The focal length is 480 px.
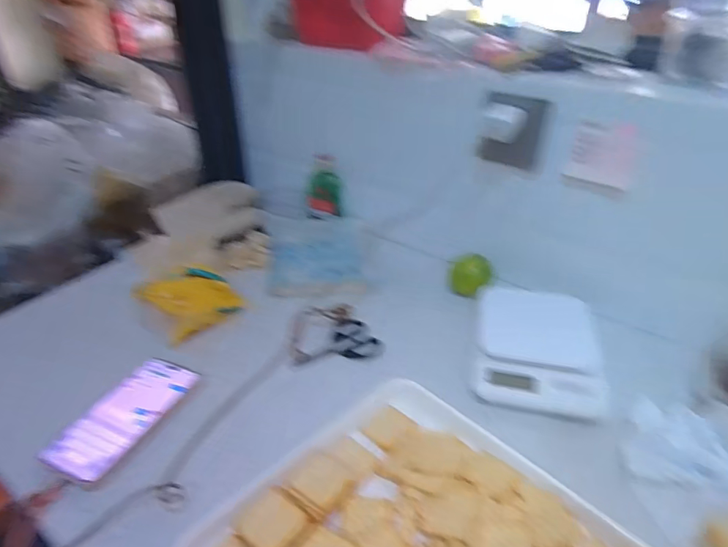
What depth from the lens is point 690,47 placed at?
1.880 ft

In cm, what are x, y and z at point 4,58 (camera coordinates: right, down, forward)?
(-124.2, -74.0, 167.3)

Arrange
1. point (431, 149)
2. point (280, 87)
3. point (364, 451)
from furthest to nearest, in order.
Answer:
point (280, 87)
point (431, 149)
point (364, 451)

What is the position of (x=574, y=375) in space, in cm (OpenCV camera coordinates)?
(24.3, 11.8, 55.9)

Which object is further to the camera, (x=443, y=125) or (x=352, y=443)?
(x=443, y=125)

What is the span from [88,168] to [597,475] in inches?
35.57

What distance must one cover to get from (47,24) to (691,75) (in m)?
2.113

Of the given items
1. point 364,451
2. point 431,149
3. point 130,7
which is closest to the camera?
point 364,451

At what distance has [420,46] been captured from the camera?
0.696 meters

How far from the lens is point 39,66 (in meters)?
1.811

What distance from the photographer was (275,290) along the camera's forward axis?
2.211 feet

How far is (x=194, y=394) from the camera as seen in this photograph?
553 millimetres

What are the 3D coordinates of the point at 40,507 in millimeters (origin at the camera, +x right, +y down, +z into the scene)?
(-296, 214, 432)

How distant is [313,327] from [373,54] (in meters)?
0.412

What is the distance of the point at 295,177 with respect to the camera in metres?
0.895

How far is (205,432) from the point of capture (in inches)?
20.65

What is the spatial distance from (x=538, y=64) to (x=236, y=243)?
0.491m

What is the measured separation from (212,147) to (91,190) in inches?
9.29

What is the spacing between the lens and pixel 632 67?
1.982 feet

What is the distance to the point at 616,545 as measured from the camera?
1.333ft

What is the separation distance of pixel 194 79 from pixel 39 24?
1382 millimetres

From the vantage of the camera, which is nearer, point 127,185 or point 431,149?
point 431,149
